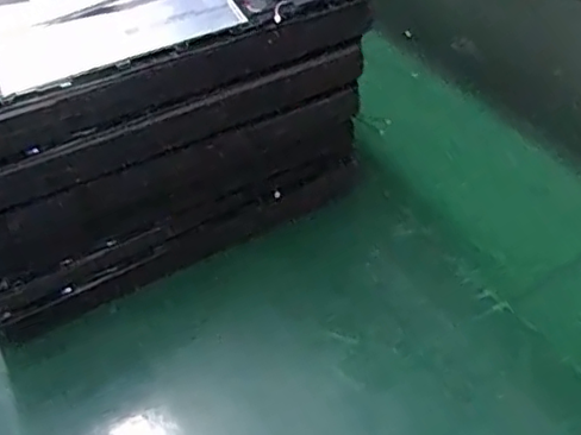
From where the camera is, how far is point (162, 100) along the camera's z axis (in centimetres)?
38.3

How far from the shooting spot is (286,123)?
433 mm

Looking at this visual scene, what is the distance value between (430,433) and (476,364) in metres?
0.050

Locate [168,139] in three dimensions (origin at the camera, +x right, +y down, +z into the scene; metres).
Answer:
(-0.068, -0.043, 0.401)

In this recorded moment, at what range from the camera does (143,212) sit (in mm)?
428

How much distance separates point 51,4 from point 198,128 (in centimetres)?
11.5

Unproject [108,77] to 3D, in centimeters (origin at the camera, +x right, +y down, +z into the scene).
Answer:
(-9.2, -7.1, 36.7)

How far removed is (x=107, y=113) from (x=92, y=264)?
4.15 inches

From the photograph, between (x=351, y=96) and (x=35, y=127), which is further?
(x=351, y=96)

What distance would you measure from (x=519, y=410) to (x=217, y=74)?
0.235 m

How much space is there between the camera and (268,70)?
0.404m

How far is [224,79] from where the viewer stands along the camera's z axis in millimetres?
394

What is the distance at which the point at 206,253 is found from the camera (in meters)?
0.468

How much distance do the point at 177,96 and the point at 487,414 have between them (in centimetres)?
23.0

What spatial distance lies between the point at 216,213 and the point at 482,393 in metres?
0.181

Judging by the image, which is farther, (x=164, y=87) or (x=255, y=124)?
(x=255, y=124)

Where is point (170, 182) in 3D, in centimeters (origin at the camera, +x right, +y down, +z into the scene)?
(-7.0, -2.1, 42.3)

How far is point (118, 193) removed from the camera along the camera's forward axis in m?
0.410

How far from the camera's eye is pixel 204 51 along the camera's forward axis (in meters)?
0.378

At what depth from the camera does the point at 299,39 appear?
39.9cm

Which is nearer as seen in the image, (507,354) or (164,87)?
(164,87)
